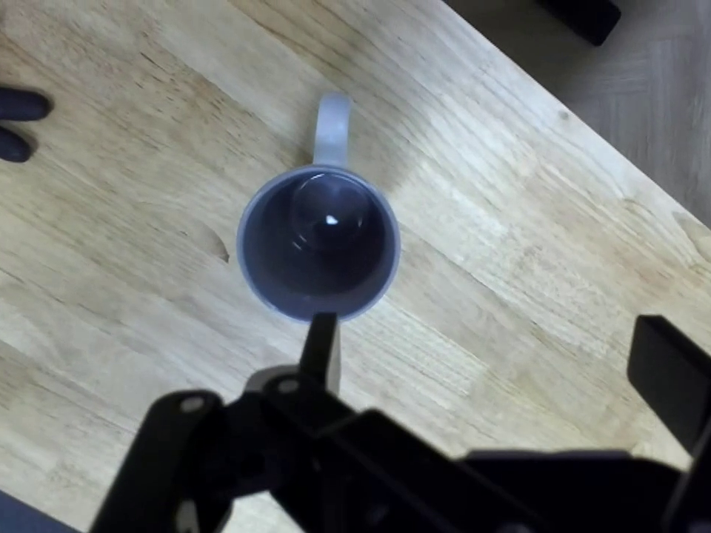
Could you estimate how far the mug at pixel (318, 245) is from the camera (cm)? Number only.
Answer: 40.9
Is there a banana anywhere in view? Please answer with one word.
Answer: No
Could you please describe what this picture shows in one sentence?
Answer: A grey mug stands on a light wooden table, seen from above, with parts of a black gripper in the foreground.
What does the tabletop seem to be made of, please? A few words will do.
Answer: Light-coloured wood
